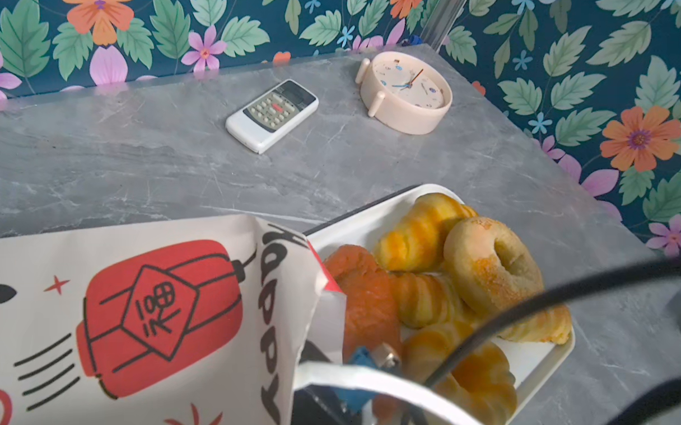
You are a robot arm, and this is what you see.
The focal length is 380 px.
depth to the white tray at (527,360): 38.7cm
farther item, the spot at (324,222) vs the spot at (507,76): The spot at (507,76)
the spot at (203,138) observed depth: 41.0cm
the spot at (61,133) depth: 34.3cm
shallower of the spot at (411,122) and the spot at (405,249): The spot at (405,249)
3D distance between the white tray at (527,360) and the spot at (203,138): 39.9cm
the spot at (430,237) distance from lens: 38.4cm
